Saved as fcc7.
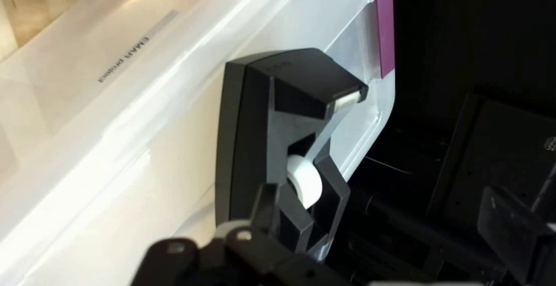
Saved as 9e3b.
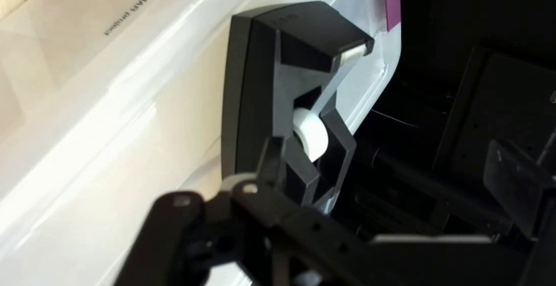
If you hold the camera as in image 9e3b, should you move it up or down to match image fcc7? up
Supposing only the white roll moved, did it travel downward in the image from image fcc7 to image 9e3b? no
